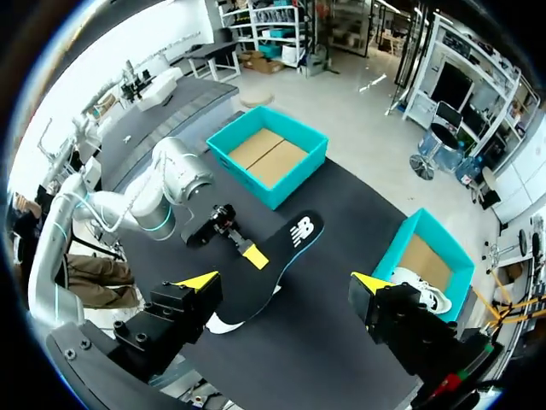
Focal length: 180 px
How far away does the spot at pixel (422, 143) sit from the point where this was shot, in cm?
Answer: About 164.7 cm.
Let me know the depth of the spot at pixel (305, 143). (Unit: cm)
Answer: About 70.3 cm.
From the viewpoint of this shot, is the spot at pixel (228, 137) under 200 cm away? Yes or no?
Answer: Yes.
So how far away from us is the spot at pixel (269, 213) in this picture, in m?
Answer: About 0.636 m.
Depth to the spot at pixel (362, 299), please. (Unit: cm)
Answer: About 8.8 cm.
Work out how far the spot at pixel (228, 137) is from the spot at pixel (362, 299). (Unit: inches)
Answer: About 30.2 in.
